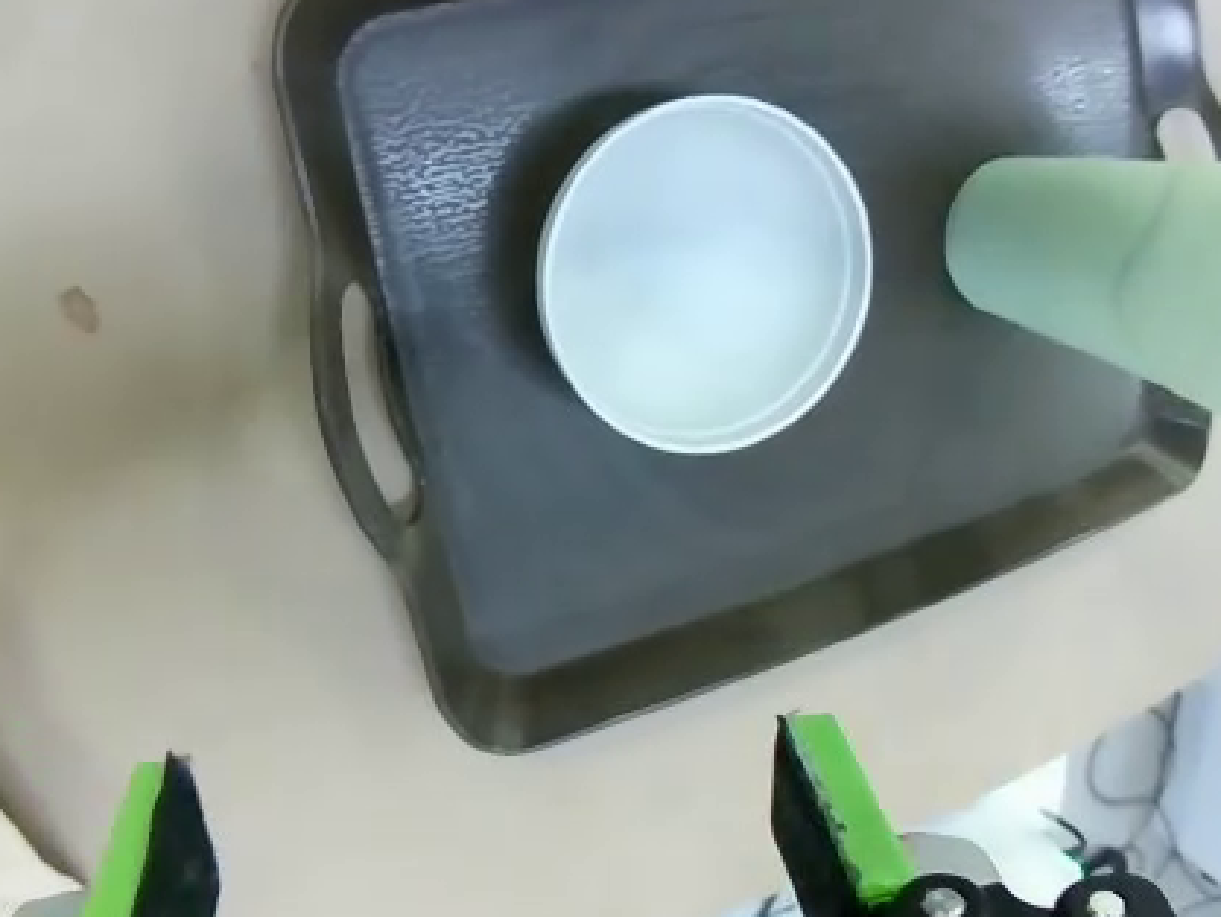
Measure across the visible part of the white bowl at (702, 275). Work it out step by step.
Actual size ≈ 11.4 cm
Opposite edges: (705, 97), (705, 454)
Apparent size = 454 − 97 = 357 px
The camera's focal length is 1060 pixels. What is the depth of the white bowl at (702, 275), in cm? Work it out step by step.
Distance = focal length × actual size / apparent size = 1060 × 11.4 / 357 = 33.8 cm
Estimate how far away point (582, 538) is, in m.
0.399
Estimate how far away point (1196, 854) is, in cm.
195.8
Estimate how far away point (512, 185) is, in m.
0.355
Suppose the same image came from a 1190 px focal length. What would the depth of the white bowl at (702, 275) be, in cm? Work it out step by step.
Distance = focal length × actual size / apparent size = 1190 × 11.4 / 357 = 38.0 cm
